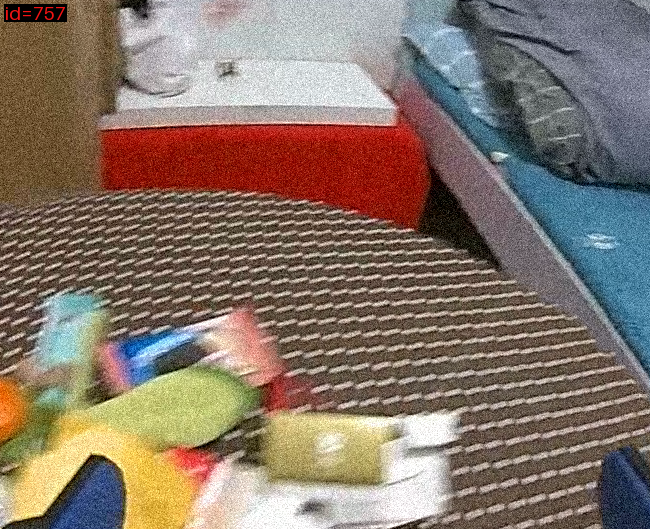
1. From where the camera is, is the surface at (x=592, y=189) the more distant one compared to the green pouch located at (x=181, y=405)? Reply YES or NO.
YES.
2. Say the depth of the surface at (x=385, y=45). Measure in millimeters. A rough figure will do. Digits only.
1583
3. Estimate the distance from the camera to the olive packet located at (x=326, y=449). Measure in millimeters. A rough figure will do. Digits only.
230
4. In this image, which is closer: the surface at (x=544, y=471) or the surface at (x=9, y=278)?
surface at (x=544, y=471)
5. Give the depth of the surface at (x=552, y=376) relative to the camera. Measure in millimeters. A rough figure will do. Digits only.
330
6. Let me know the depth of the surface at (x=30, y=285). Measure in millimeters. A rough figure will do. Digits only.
330
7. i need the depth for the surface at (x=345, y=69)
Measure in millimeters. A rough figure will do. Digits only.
1537
